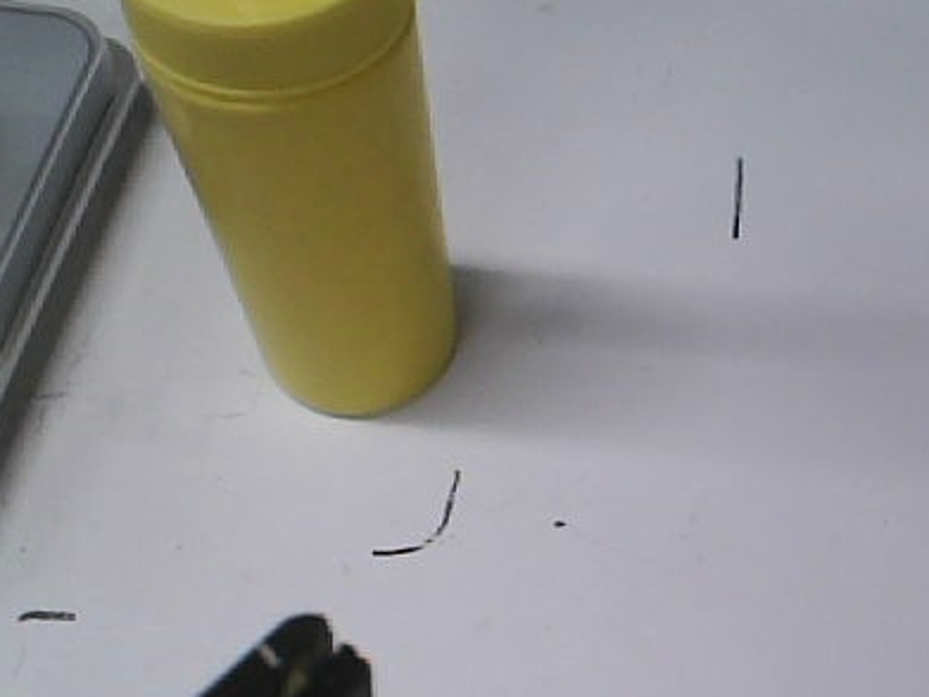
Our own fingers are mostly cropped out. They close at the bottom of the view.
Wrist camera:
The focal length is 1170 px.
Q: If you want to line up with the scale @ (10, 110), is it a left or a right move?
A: Left.
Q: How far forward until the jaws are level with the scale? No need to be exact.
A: 29cm.
